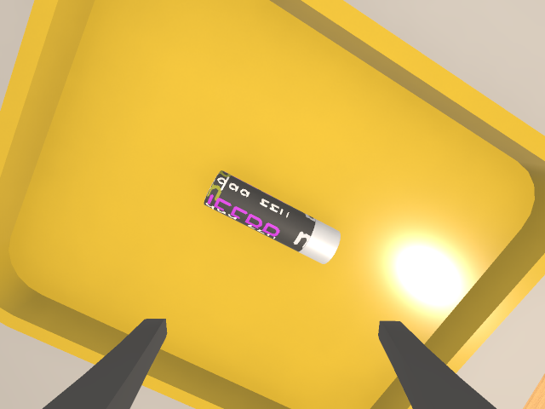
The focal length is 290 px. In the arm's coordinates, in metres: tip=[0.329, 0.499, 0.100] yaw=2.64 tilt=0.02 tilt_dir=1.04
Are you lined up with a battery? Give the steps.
Battery: at (272, 217)
Going straight down, the gripper lands at: (273, 251)
Error right in the image ≈ -0.001 m
Error up in the image ≈ 0.025 m
Image right, in the arm's axes = (cos(yaw), sin(yaw)) = (cos(2.64), sin(2.64)) = (-0.877, 0.481)
Image up, in the arm's axes = (-sin(yaw), cos(yaw)) = (-0.481, -0.877)
Move = error right * image right + error up * image up = -0.001 * (-0.877, 0.481) + 0.025 * (-0.481, -0.877) = (-0.011, -0.022) m
Goal = tip + move = (0.329, 0.499) + (-0.011, -0.022) = (0.318, 0.477) m
Distance to move = sqrt((-0.011)^2 + (-0.022)^2) = 0.025 m
Lined up (within 0.02 m)? 0.025 >= 0.02, so no
